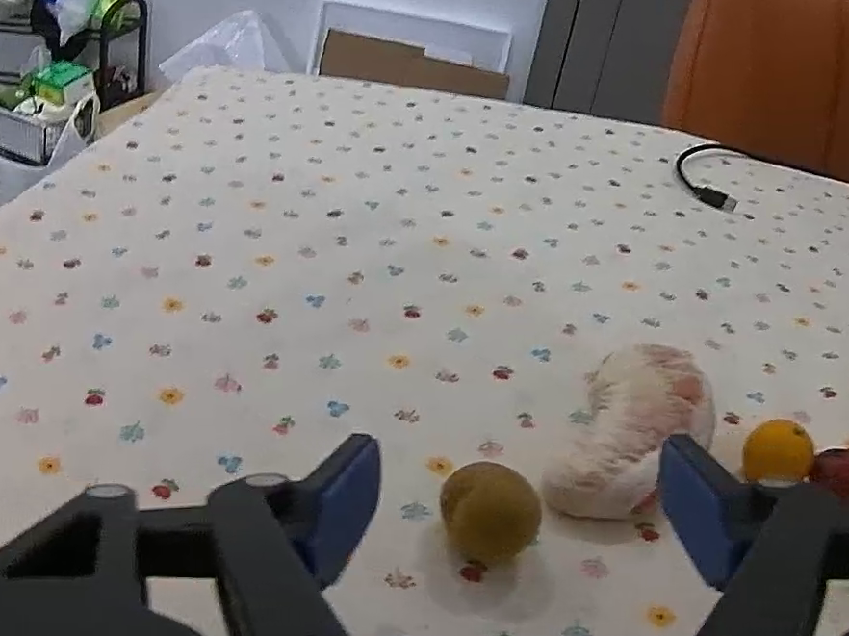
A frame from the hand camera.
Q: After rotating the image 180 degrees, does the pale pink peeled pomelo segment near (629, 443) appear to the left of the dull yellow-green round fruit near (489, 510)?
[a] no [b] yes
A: [b]
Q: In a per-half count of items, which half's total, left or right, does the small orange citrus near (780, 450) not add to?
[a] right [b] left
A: [b]
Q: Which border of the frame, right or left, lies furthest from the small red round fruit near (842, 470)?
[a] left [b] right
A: [a]
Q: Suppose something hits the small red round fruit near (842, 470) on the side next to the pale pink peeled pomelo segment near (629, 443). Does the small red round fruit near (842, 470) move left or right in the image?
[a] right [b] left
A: [a]
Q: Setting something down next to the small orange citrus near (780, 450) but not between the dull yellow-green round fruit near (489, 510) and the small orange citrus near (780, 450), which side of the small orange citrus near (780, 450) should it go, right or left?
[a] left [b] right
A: [b]
